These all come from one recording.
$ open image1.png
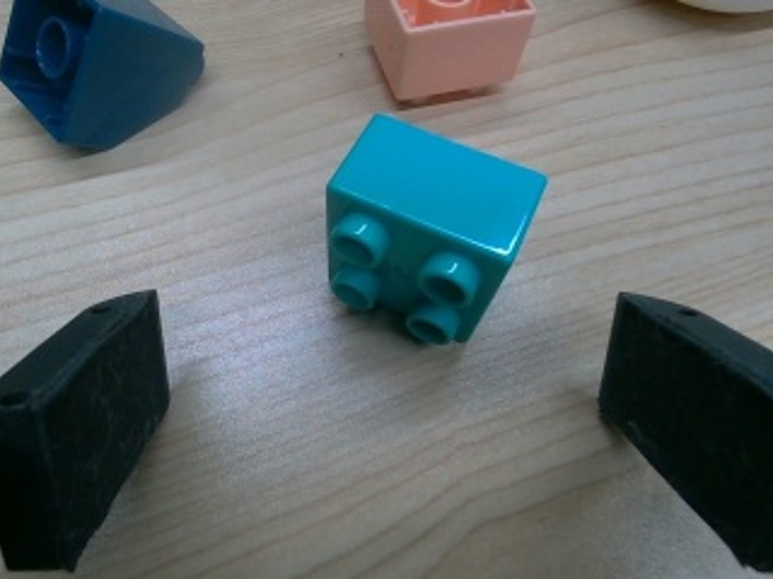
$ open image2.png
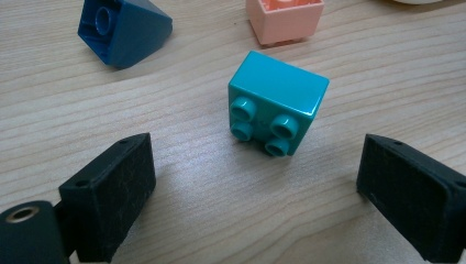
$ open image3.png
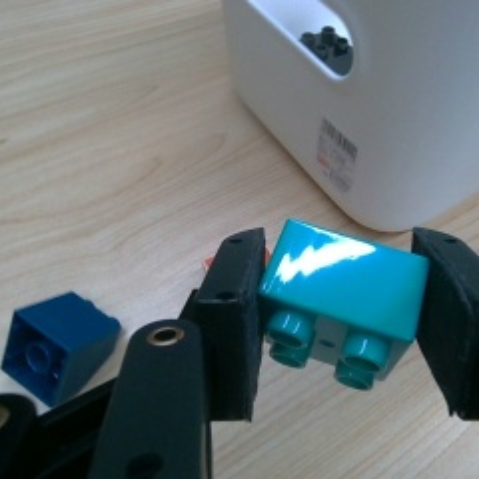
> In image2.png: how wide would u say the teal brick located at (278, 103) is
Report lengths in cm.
3.1 cm
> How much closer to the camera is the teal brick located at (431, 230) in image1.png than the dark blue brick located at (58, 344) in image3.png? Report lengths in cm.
8.8 cm
